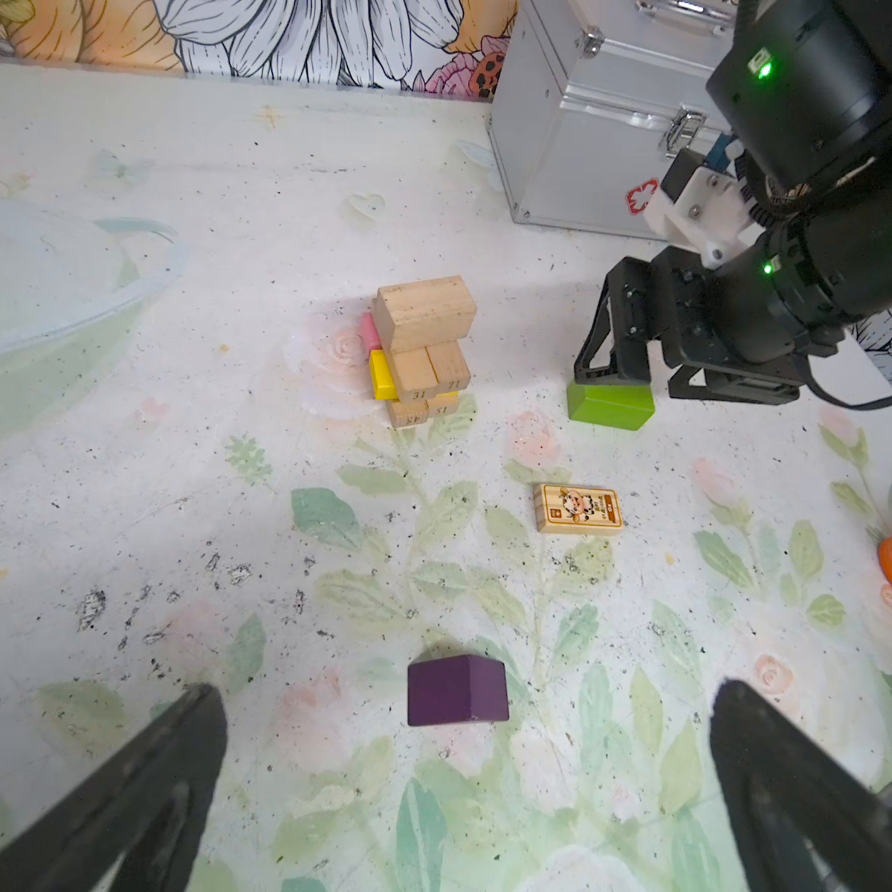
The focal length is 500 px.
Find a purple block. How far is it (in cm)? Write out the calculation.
Pixel: (456, 688)
Endpoints: (407, 692), (506, 686)
Apparent size = √((506 - 407)² + (692 - 686)²) = 99 px
Actual size ≈ 5.6 cm
Distance from the camera = focal length · actual size / apparent size = 500 · 5.6 / 99 = 28.3 cm
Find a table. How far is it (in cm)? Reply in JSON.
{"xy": [6, 541], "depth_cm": 26.3}
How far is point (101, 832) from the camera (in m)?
0.065
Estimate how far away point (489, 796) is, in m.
0.266
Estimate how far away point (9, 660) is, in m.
0.240
